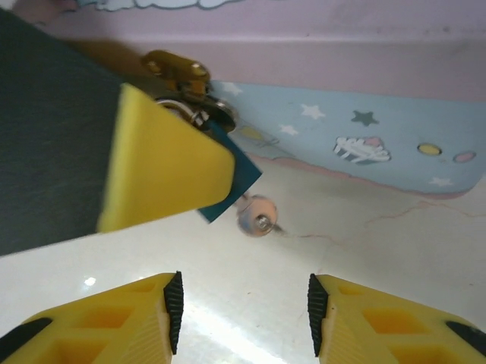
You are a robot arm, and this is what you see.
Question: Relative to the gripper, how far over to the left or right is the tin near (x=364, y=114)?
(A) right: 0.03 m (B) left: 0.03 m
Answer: A

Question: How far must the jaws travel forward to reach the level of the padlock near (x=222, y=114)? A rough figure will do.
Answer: 0.03 m.

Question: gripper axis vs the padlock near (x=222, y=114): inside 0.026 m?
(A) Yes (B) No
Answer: B

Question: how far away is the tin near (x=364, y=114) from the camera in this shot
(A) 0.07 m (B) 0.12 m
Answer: A

